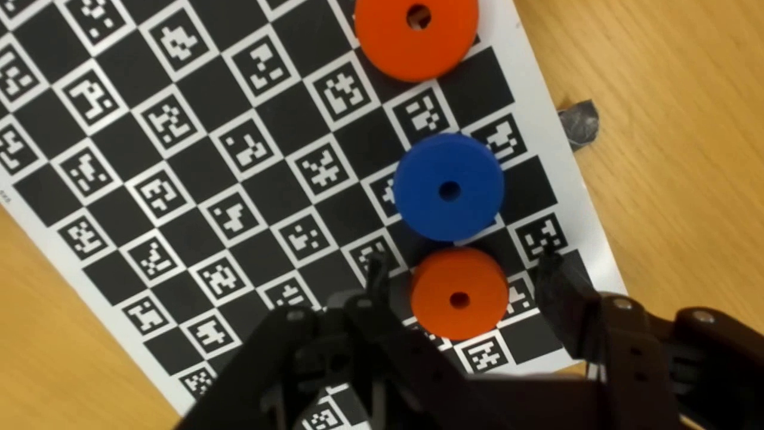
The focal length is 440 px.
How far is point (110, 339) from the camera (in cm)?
19.8
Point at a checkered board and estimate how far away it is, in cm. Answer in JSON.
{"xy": [262, 185], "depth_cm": 16.2}
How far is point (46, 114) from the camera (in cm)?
15.7
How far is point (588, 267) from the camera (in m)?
0.16
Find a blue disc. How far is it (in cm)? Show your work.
Pixel: (449, 169)
Edge pixels: (402, 217), (494, 157)
Apparent size = sqrt((494 - 402)^2 + (217 - 157)^2) = 110 px
Real size ≈ 3.7 cm
Depth = focal length * real size / apparent size = 440 * 3.7 / 110 = 14.8 cm
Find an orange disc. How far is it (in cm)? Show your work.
Pixel: (459, 279)
Edge pixels: (410, 294), (508, 294)
Apparent size = 508 - 410 = 98 px
Real size ≈ 3.6 cm
Depth = focal length * real size / apparent size = 440 * 3.6 / 98 = 16.2 cm
